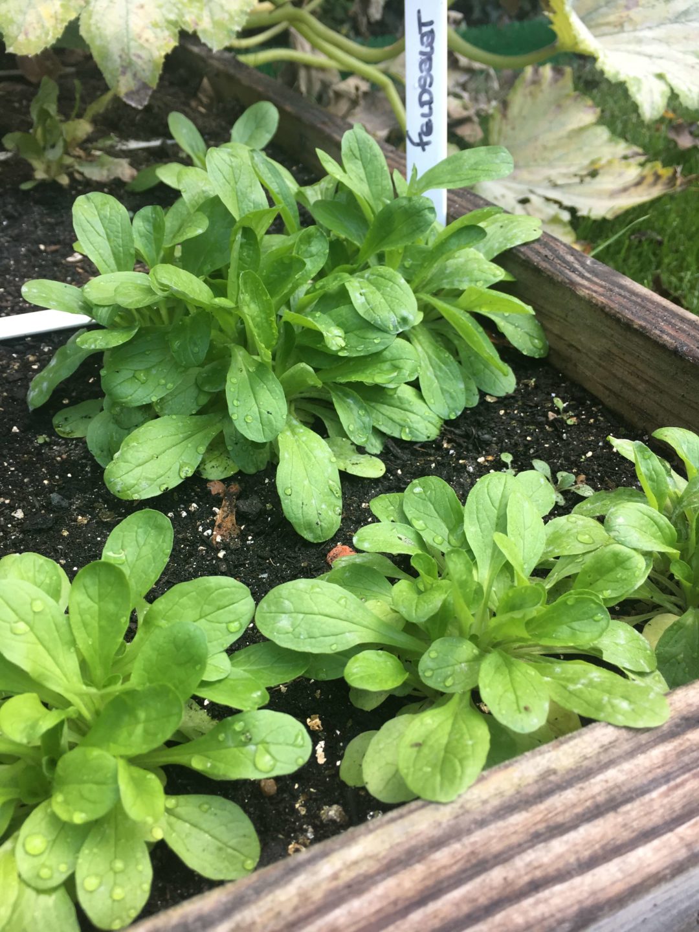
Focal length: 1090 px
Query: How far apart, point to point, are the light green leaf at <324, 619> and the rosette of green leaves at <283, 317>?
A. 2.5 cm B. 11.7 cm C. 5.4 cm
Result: B
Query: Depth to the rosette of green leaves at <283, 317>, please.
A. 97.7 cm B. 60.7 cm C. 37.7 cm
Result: C
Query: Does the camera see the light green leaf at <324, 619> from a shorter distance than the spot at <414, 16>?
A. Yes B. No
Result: A
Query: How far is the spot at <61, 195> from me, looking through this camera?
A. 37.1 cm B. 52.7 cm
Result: B
